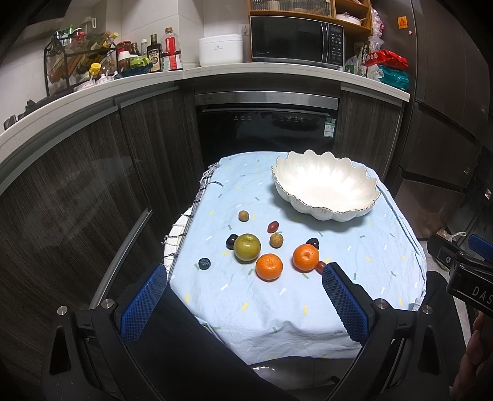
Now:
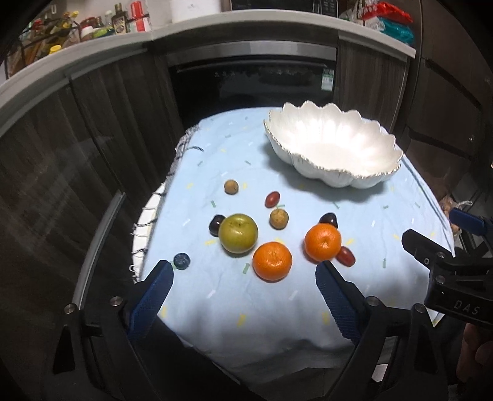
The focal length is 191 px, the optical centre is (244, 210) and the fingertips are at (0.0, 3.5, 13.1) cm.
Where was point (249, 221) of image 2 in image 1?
[255, 239]
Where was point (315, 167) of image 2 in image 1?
[305, 205]
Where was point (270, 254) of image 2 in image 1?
[268, 260]
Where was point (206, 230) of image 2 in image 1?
[223, 245]
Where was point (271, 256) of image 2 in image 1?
[269, 262]
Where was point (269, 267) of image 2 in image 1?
[266, 269]
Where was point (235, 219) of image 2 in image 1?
[246, 237]
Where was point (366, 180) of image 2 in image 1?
[343, 215]
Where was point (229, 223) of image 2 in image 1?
[242, 239]
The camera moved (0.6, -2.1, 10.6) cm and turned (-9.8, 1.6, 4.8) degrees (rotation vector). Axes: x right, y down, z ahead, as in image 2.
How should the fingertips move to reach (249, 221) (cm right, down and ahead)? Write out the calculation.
Same point in image 1: (255, 239)
Lens distortion: small
Corrected for the turn = (255, 239) rotated by (9.8, -1.6, -4.8) degrees = (251, 205)
Parallax in y = 205 - 221 = -16 px
Pixels from centre = 205 - 210 = -5 px
Depth = (focal length × move down - pixels from centre × move ahead) / parallax = (191 × (-2.1) - (-5) × 10.6) / (-16) = (-401.1 - (-53)) / (-16) = -348.1 / (-16) = 21.8 cm
Right of the camera = (x - centre x) × depth / focal length = (249 - 244) × 21.8 / 191 = 0.6 cm
Down from the camera = (y - centre y) × depth / focal length = (221 - 210) × 21.8 / 191 = 1.3 cm
Offset = (right, down, depth) - fingertips = (0.6, 1.3, 21.8) - (0.0, 3.5, 13.1) = (0.6, -2.2, 8.7) cm
Is that point where the fingertips would close? no
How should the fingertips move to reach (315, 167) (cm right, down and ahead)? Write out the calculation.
Same point in image 1: (305, 205)
Lens distortion: too large to triangulate
Estimated depth ≈ 24.8 cm
Right of the camera ≈ 10.0 cm
Down from the camera ≈ -6.1 cm
Offset = (right, down, depth) - fingertips = (10.0, -6.1, 24.8) - (0.0, 3.5, 13.1) = (10.0, -9.6, 11.7) cm
Is that point where the fingertips would close? no
